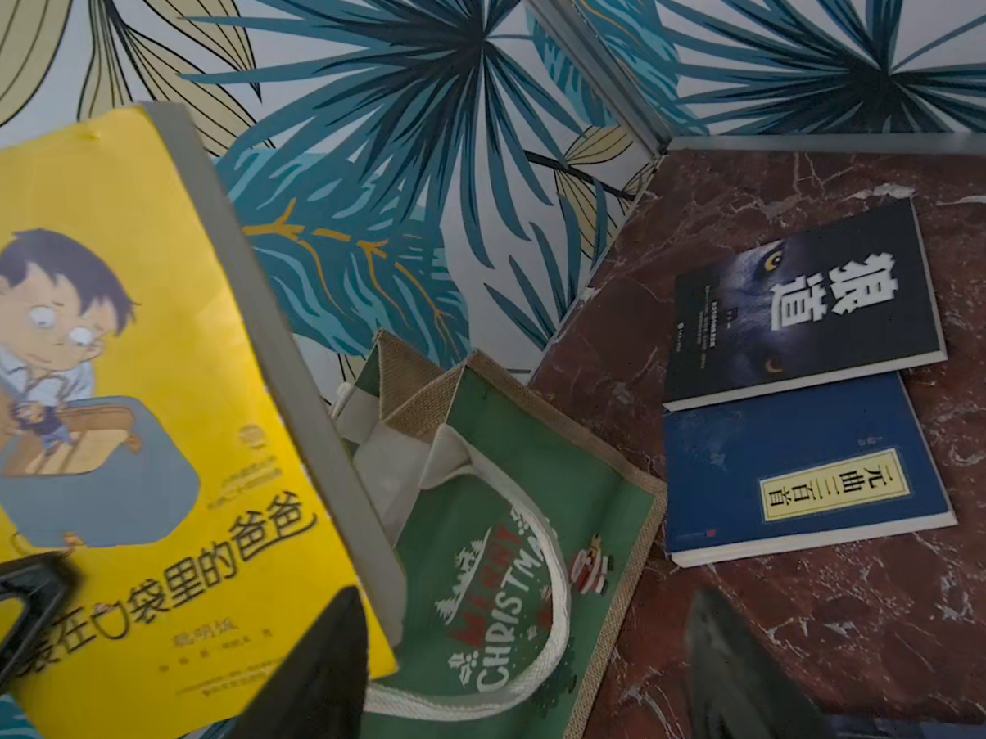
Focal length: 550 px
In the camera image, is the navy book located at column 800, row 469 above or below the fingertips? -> above
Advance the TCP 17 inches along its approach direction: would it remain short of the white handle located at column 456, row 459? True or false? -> false
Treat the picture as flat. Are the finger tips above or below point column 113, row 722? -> above
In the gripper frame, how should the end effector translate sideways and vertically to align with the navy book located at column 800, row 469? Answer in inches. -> 7.8 inches right and 7.6 inches down
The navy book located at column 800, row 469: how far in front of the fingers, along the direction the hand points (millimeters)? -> approximately 245 millimeters
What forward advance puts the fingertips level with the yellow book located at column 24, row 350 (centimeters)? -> approximately 9.1 centimeters
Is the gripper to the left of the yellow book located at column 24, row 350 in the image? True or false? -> false
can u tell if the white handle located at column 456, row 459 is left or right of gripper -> left
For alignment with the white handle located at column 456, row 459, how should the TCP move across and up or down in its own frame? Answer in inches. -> 1.7 inches left and 5.9 inches down
